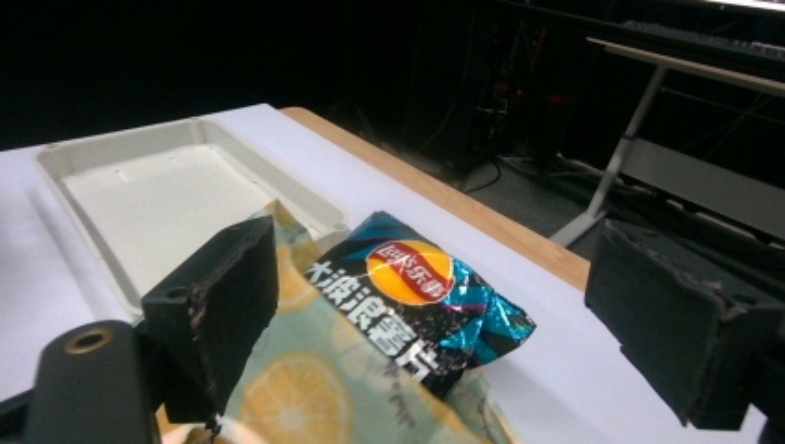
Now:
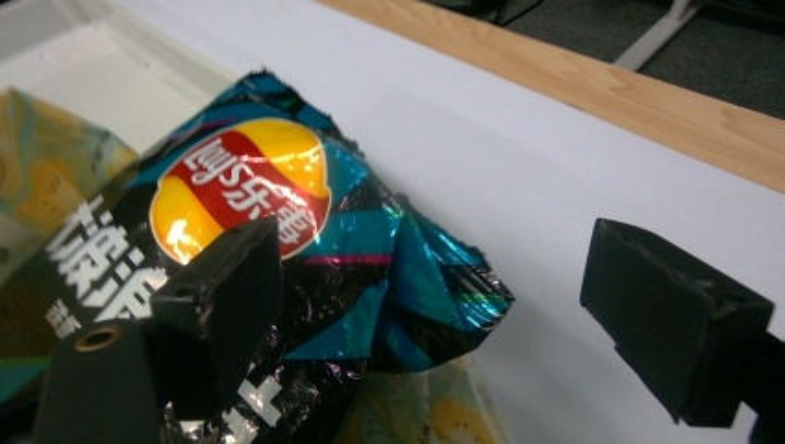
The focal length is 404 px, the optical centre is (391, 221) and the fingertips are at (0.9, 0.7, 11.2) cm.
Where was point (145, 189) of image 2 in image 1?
[358, 262]
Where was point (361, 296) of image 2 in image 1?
[470, 322]
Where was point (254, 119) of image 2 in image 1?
[407, 239]
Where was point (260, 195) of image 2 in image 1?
[421, 273]
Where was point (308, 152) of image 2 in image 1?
[442, 259]
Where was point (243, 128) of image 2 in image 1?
[405, 242]
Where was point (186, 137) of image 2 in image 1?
[366, 241]
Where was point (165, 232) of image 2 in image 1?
[380, 283]
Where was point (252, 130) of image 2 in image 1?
[411, 244]
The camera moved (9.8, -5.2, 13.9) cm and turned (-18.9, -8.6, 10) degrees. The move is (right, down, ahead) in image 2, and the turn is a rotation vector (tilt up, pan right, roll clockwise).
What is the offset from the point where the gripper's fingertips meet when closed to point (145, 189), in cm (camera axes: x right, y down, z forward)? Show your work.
Same point in image 1: (358, 262)
Lens distortion: small
With the camera's turn undone = (358, 262) rotated by (18.9, 8.6, -10) degrees = (415, 127)
Parallax in x = 415 - 145 = 270 px
Pixels from centre = 415 - 391 = 24 px
Depth = (focal length × move right - pixels from centre × move ahead) / parallax = (404 × 9.8 - 24 × 13.9) / 270 = (3959.2 - 333.6) / 270 = 3625.6 / 270 = 13.4 cm
Right of the camera = (x - centre x) × depth / focal length = (145 - 391) × 13.4 / 404 = -8.2 cm
Down from the camera = (y - centre y) × depth / focal length = (189 - 221) × 13.4 / 404 = -1.1 cm
Offset = (right, down, depth) - fingertips = (-8.2, -1.1, 13.4) - (0.9, 0.7, 11.2) = (-9.1, -1.8, 2.2) cm
Between the fingers? no
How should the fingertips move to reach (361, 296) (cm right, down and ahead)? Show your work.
Same point in image 1: (470, 322)
Lens distortion: small
With the camera's turn undone = (470, 322) rotated by (18.9, 8.6, -10) degrees = (538, 167)
Parallax in x = 538 - 361 = 177 px
Pixels from centre = 538 - 391 = 147 px
Depth = (focal length × move right - pixels from centre × move ahead) / parallax = (404 × 9.8 - 147 × 13.9) / 177 = (3959.2 - 2043.3) / 177 = 1915.9 / 177 = 10.8 cm
Right of the camera = (x - centre x) × depth / focal length = (361 - 391) × 10.8 / 404 = -0.8 cm
Down from the camera = (y - centre y) × depth / focal length = (296 - 221) × 10.8 / 404 = 2.0 cm
Offset = (right, down, depth) - fingertips = (-0.8, 2.0, 10.8) - (0.9, 0.7, 11.2) = (-1.7, 1.3, -0.4) cm
Between the fingers? maybe
